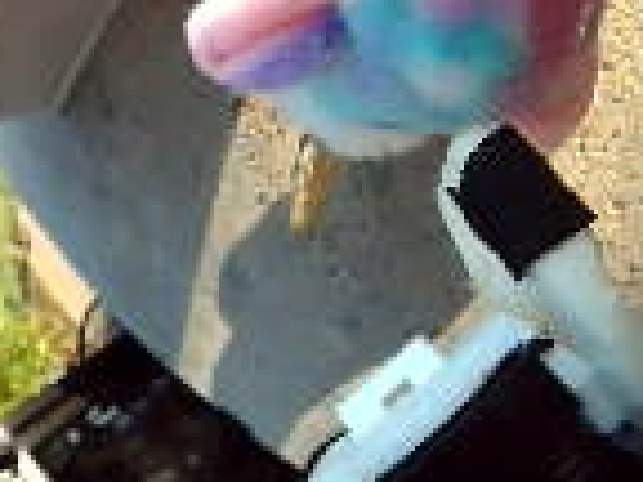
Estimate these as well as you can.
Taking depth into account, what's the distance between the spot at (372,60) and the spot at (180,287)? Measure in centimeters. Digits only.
23.0
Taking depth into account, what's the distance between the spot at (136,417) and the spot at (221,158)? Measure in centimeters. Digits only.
49.1
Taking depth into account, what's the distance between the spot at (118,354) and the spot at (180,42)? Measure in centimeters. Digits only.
37.3
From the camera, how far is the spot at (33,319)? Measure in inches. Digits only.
66.1
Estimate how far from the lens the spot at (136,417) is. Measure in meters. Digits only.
0.463
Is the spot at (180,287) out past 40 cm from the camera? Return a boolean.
False
